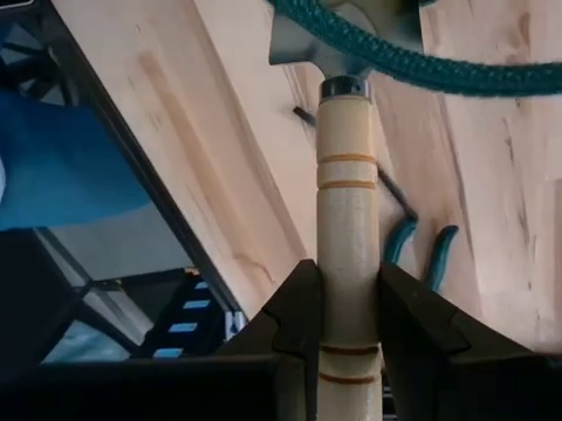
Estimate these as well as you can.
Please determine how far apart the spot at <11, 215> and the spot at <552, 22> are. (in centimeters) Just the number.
77.9
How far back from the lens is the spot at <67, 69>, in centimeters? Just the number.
28.7
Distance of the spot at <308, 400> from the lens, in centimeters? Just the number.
6.1
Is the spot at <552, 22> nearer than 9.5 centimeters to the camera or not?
Nope.
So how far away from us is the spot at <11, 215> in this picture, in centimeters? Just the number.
67.5
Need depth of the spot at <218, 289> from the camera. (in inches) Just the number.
15.4
